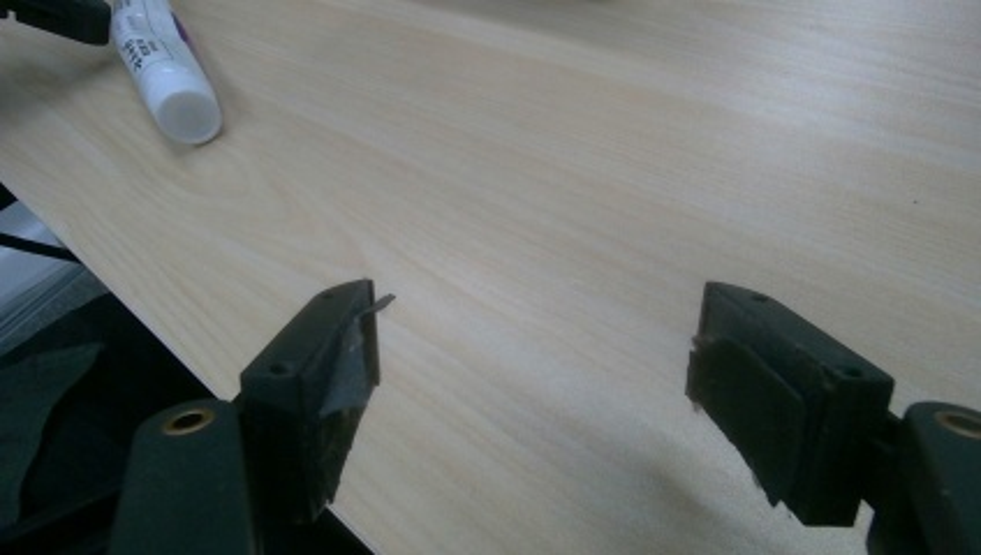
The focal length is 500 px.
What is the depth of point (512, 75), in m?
0.227
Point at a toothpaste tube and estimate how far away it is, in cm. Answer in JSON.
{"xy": [149, 31], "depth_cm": 25.7}
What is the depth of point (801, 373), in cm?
6.9
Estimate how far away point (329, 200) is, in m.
0.202
